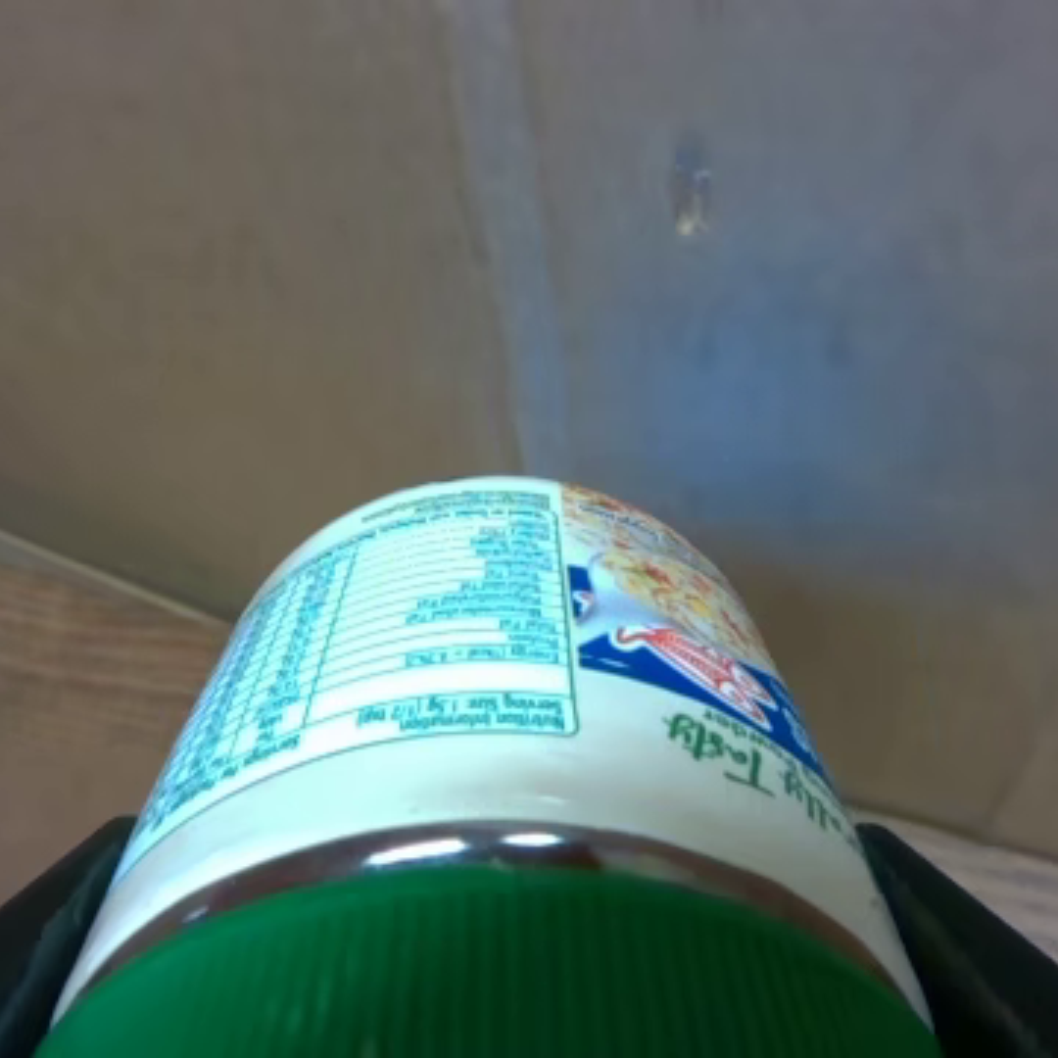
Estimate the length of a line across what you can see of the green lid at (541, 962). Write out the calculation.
Real span ≈ 4.9 cm
Edge pixels: (130, 962), (850, 962)
Span in the image = 850 − 130 = 720 px
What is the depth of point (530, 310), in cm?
21.8
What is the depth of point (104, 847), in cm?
8.4
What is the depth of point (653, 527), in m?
0.112
